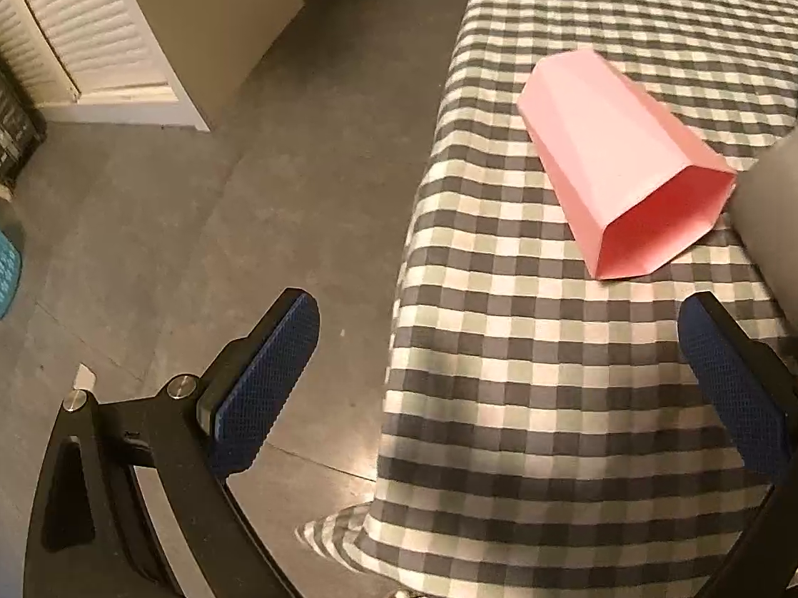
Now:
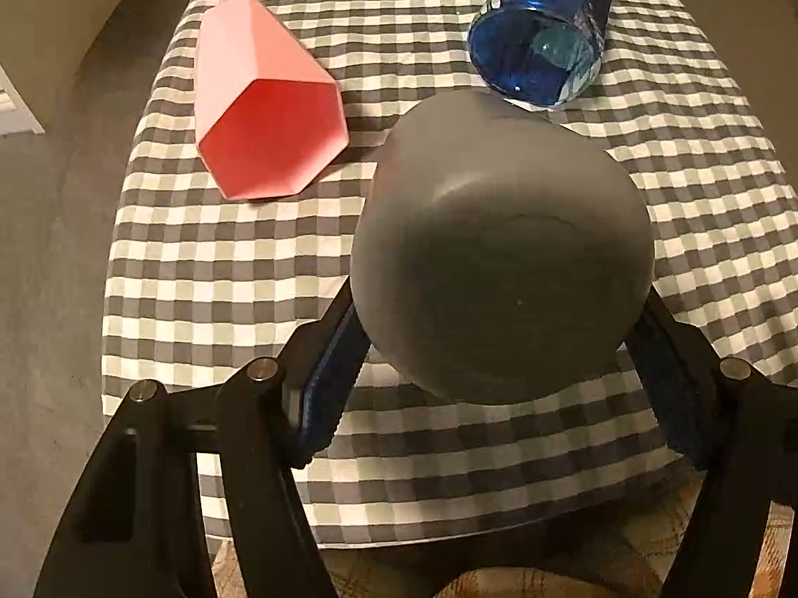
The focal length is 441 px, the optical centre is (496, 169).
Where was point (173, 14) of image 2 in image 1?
[350, 35]
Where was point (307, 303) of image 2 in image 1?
[668, 390]
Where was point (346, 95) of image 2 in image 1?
hidden
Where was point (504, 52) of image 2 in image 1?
out of view
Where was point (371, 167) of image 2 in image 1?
[718, 251]
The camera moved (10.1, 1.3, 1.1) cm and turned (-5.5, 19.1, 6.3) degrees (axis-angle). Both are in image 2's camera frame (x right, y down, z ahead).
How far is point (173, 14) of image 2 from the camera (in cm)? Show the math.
Match in image 1: (350, 35)
Lens distortion: too large to triangulate
Depth: about 95.6 cm
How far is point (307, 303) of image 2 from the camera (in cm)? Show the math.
Match in image 1: (668, 390)
Lens distortion: too large to triangulate
Depth: about 16.4 cm
